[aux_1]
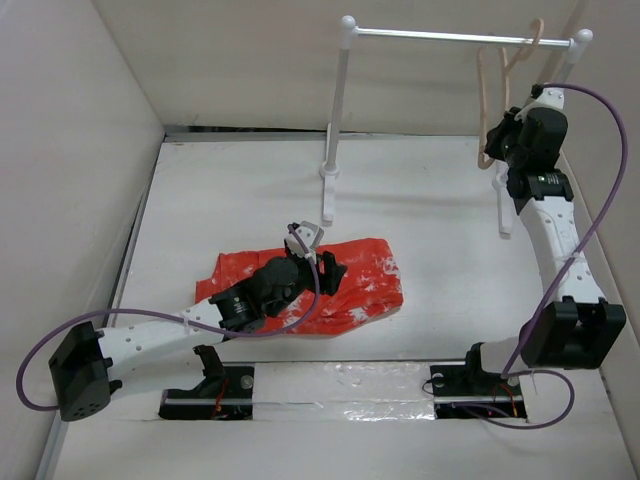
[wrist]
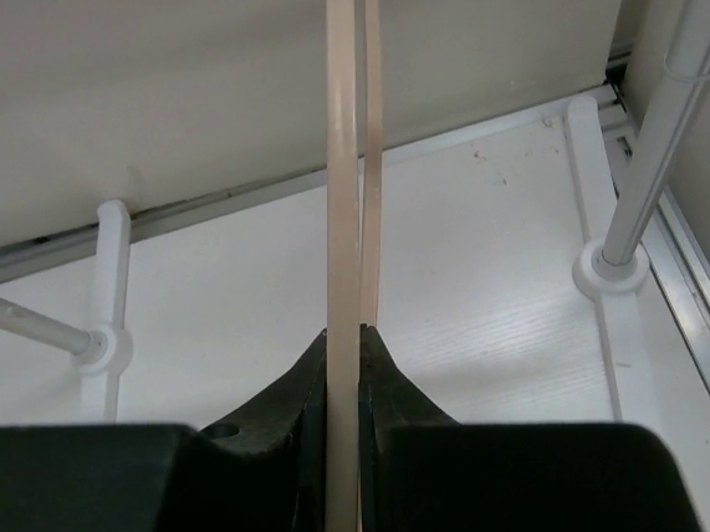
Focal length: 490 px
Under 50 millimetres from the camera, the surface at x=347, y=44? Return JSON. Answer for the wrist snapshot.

{"value": false}

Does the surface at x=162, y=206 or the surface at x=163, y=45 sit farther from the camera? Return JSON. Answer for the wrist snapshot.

{"value": "surface at x=162, y=206"}

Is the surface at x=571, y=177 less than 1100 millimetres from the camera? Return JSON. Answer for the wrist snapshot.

{"value": true}

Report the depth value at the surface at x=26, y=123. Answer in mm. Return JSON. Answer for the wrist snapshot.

{"value_mm": 489}

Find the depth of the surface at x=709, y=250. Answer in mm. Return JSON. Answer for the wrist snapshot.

{"value_mm": 439}

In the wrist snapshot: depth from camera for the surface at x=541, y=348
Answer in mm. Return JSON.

{"value_mm": 433}

